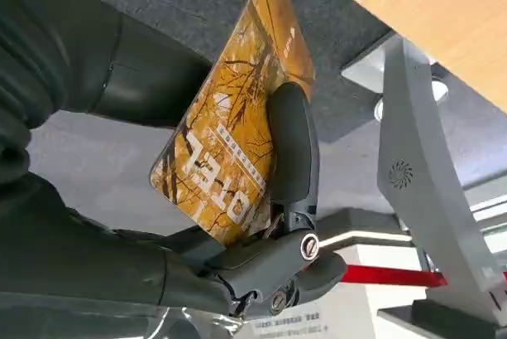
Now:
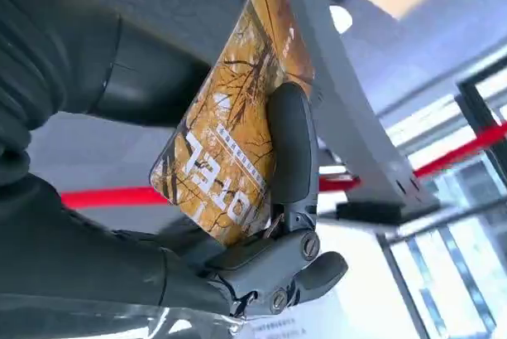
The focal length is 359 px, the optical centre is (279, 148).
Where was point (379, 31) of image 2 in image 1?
[475, 107]
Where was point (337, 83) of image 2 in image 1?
[432, 167]
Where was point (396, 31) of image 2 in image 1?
[495, 109]
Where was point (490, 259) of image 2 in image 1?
out of view
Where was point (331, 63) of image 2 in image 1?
[427, 144]
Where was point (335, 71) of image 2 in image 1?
[431, 153]
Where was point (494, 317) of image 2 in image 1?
out of view
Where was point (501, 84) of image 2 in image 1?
out of view
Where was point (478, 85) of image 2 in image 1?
out of view
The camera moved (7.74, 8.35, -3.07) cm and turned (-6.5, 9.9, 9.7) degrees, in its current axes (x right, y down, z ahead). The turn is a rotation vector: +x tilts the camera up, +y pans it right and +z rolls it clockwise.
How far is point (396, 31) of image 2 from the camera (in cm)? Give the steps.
Match in image 1: (495, 109)
Lens distortion: small
Corrected for the turn = (495, 109) rotated by (6.5, -9.9, -9.7) degrees = (410, 43)
Disparity in x = 410 - 396 = 14 px
Pixels from centre = 410 - 279 = 131 px
Depth = (focal length · move right - pixels from centre · move ahead) / disparity = (359 · 7.74 - 131 · (-3.07)) / 14 = (2778.66 - (-402.17)) / 14 = 3180.83 / 14 = 227.2 cm
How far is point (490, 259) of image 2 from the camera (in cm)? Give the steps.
Match in image 1: out of view, so can't triangulate
Depth by eye ≈ 319.7 cm
